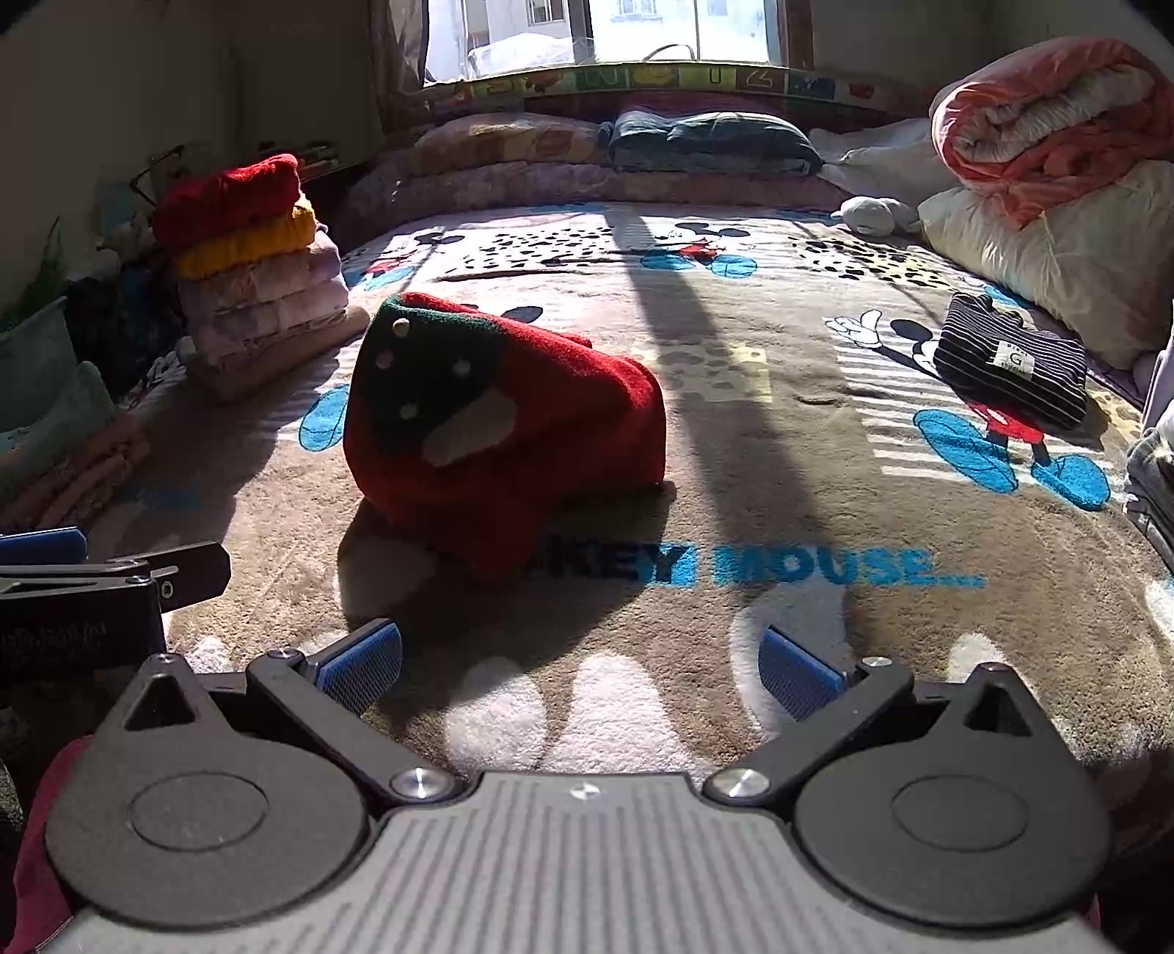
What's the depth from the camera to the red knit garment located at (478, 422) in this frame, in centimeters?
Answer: Roughly 34.4 cm
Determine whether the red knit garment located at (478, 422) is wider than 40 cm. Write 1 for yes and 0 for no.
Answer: 0
